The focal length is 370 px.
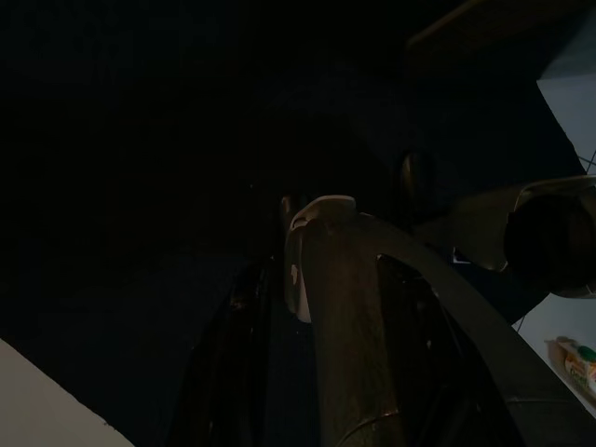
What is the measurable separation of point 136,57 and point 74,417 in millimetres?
553

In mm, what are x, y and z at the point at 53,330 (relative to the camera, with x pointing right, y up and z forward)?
(-360, -156, 542)

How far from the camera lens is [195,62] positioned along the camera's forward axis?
0.549m

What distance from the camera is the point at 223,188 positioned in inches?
22.70

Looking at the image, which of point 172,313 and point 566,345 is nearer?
point 172,313

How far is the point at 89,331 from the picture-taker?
553 mm

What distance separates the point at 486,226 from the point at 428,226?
153 millimetres

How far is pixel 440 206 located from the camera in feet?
2.217

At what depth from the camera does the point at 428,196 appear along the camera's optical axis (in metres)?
0.656

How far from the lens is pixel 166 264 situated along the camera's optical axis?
0.567 m

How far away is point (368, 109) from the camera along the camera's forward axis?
0.619 metres

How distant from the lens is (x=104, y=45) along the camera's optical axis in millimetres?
516

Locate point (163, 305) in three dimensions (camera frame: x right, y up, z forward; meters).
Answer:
(-0.207, -0.126, 0.572)

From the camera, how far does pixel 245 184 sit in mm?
585

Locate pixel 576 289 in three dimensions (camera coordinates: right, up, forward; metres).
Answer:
(0.232, -0.054, 0.307)

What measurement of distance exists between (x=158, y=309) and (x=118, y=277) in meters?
0.076

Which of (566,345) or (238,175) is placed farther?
(566,345)

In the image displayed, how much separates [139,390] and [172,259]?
218 mm

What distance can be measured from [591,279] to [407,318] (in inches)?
11.53

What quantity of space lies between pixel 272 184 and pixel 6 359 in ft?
1.524
